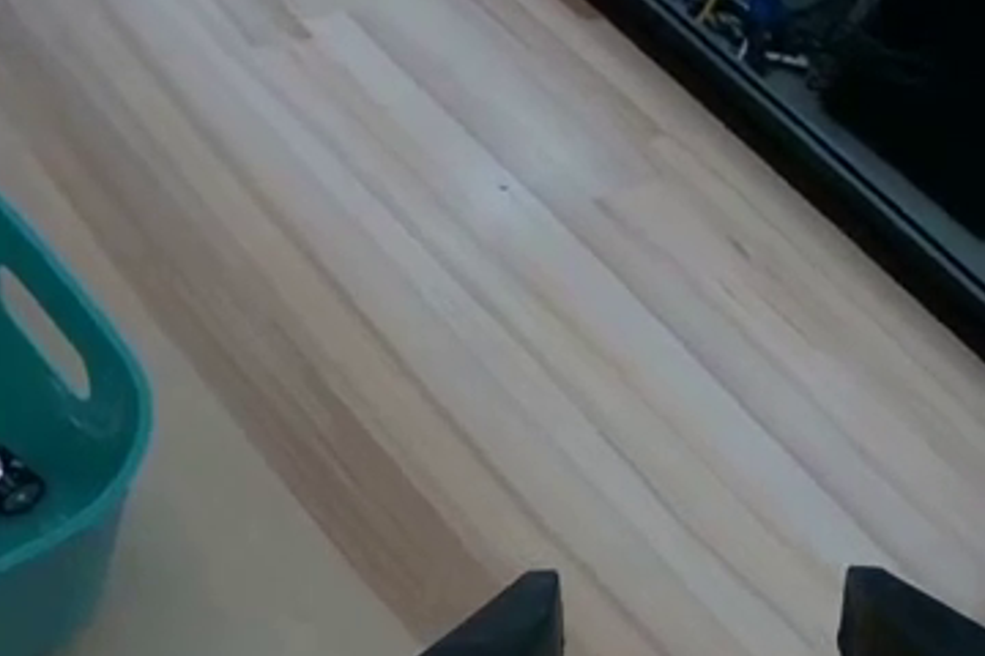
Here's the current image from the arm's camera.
Operator: Does the small battery at (9, 485) appear somewhere other than right of the photo's centre?
Robot: yes
Operator: If this photo were flipped vertically, which side would the small battery at (9, 485) be on, right or left?
Robot: left
